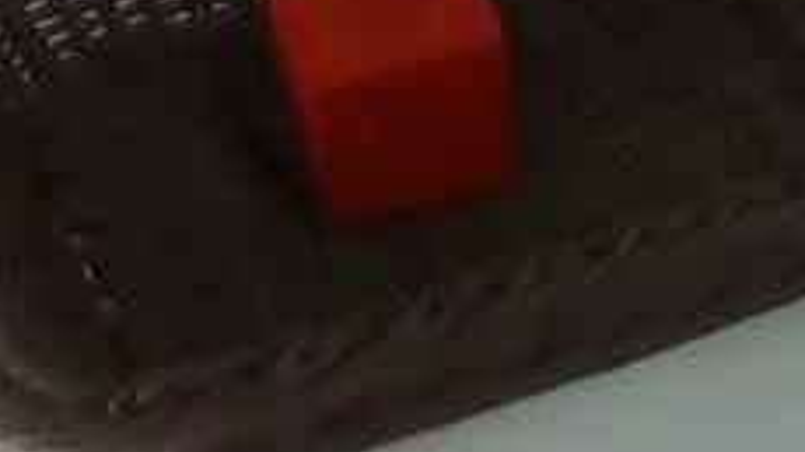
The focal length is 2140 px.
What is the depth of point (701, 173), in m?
0.556
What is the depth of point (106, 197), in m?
0.554
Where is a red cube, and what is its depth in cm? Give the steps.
Location: (383, 19)
Opposite edges: (293, 96), (507, 42)
Size in pixels = √((507 − 293)² + (96 − 42)²) = 221 px
Actual size ≈ 5.2 cm
Depth = focal length × actual size ÷ size in pixels = 2140 × 5.2 ÷ 221 = 50.4 cm
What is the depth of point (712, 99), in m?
0.572
